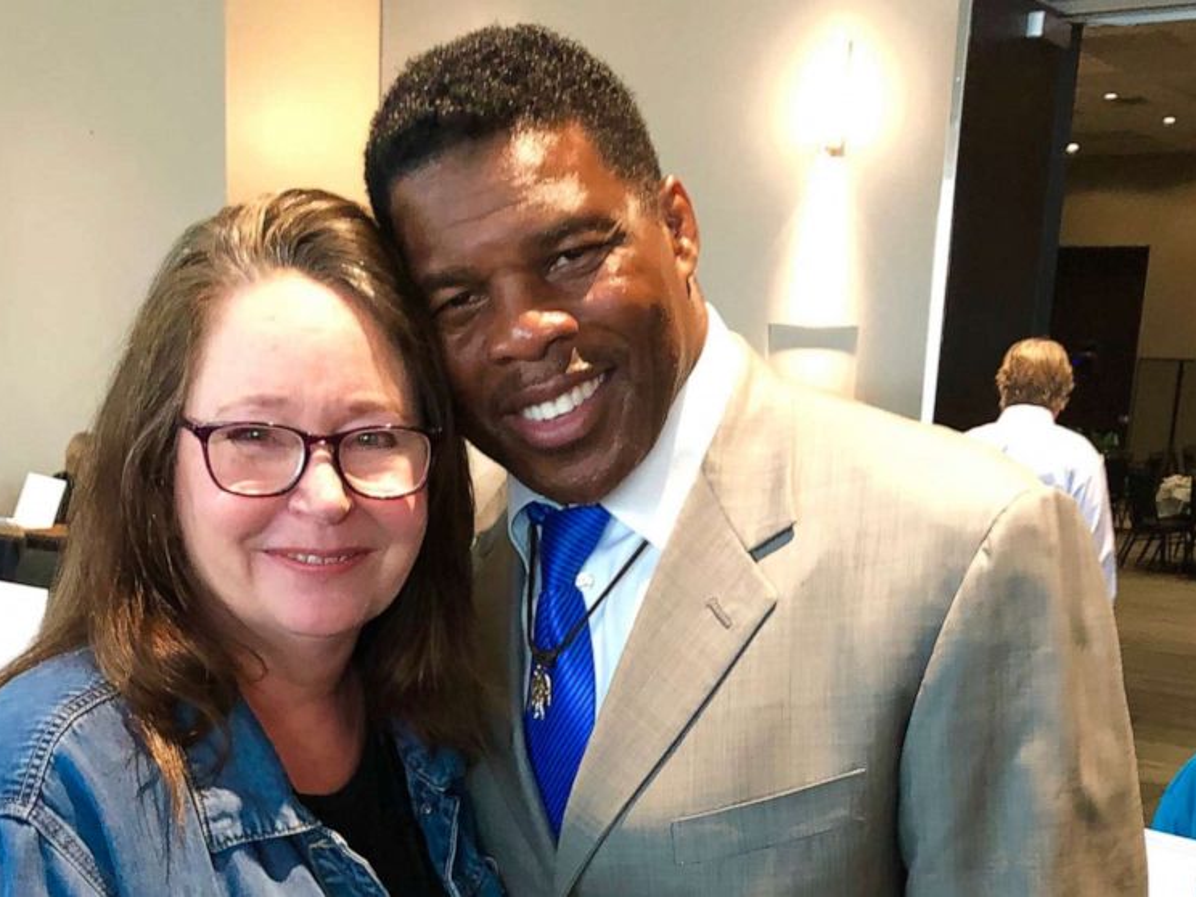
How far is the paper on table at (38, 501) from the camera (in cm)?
431.2
